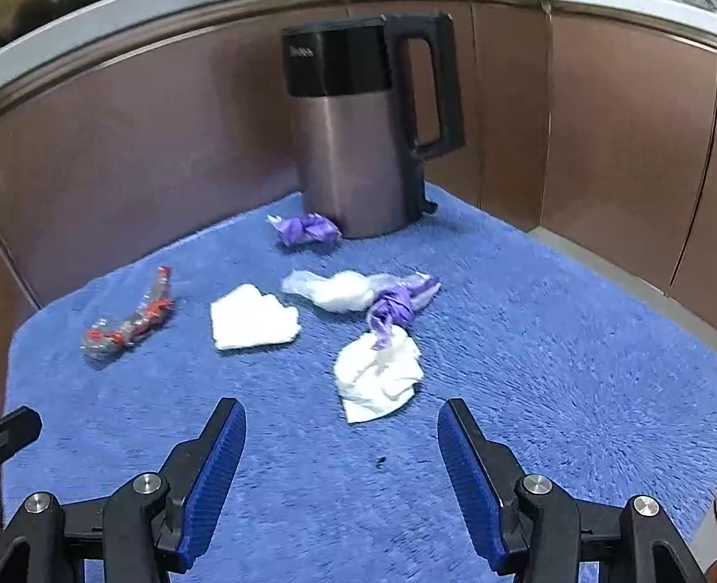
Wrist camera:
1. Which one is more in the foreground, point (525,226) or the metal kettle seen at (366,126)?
Of the metal kettle seen at (366,126) and point (525,226), the one nearer the lens is the metal kettle seen at (366,126).
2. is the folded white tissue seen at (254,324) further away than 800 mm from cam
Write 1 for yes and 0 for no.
0
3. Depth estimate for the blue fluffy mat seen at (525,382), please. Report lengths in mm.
From the lens, the blue fluffy mat seen at (525,382) is about 262 mm away.
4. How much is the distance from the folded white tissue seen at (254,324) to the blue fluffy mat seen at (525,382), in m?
The vector from the folded white tissue seen at (254,324) to the blue fluffy mat seen at (525,382) has a length of 0.222 m.
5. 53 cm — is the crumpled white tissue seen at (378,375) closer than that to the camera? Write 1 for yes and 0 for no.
1
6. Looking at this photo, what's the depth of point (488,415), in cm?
The distance from the camera to point (488,415) is 24.7 cm.
